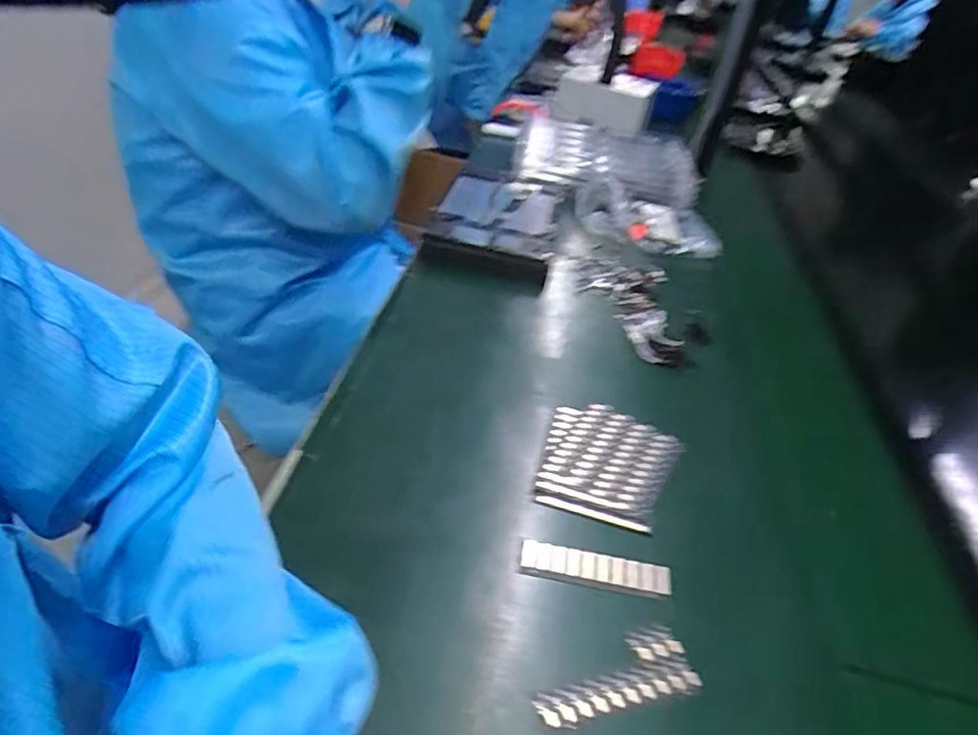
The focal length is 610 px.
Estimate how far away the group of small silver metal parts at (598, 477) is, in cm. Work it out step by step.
Opposite edges: (544, 444), (667, 480)
Actual size ≈ 10.5 cm
Apparent size = √((667 - 544)² + (480 - 444)²) = 128 px
Distance from the camera = focal length · actual size / apparent size = 610 · 10.5 / 128 = 50.0 cm
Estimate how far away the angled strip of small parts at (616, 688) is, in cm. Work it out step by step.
Opposite edges: (532, 703), (687, 658)
Actual size ≈ 9.5 cm
Apparent size = √((687 - 532)² + (703 - 658)²) = 161 px
Distance from the camera = focal length · actual size / apparent size = 610 · 9.5 / 161 = 36.0 cm
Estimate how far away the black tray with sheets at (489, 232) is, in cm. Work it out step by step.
Opposite edges: (432, 213), (556, 244)
Actual size ≈ 17.1 cm
Apparent size = √((556 - 432)² + (244 - 213)²) = 128 px
Distance from the camera = focal length · actual size / apparent size = 610 · 17.1 / 128 = 81.5 cm
